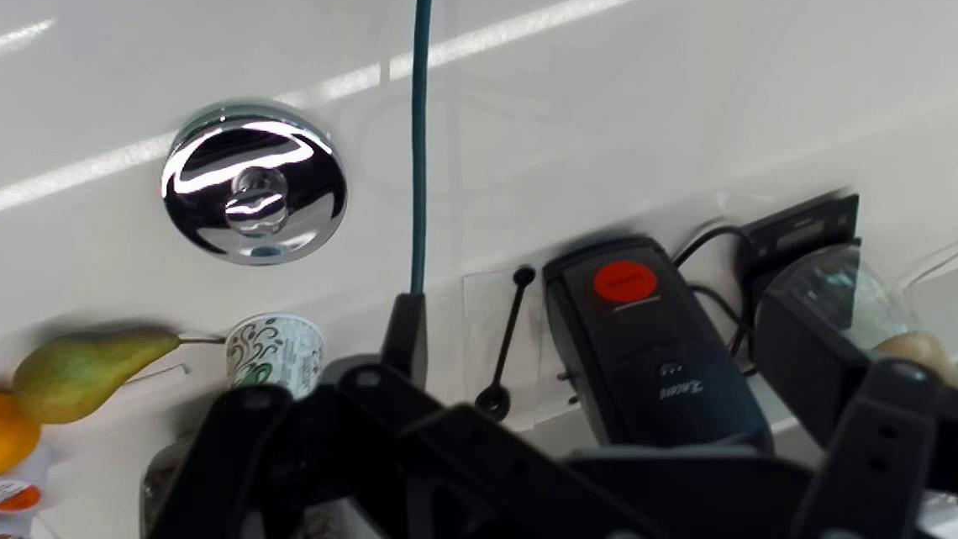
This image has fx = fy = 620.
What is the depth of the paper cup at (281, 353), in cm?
51.1
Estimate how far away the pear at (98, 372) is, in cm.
46.7
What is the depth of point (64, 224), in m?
0.44
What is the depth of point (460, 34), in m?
0.44
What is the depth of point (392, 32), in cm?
42.6
